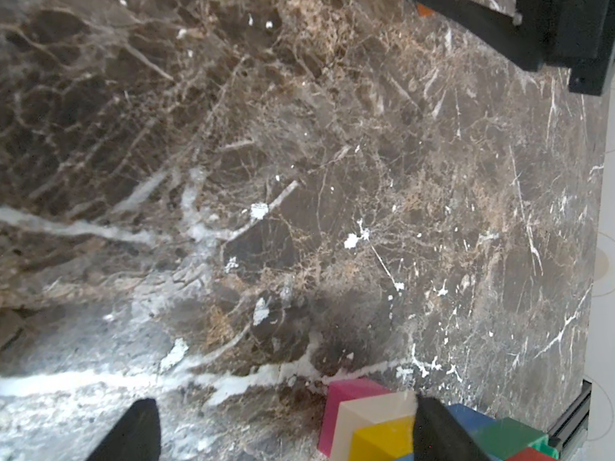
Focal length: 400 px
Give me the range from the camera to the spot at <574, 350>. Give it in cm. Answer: 60.6 cm from the camera.
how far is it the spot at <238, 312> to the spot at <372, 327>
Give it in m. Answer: ~0.095 m
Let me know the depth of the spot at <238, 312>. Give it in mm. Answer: It's roughly 161 mm from the lens.
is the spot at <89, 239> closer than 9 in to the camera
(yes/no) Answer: Yes.
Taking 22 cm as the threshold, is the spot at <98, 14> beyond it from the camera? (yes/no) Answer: No.
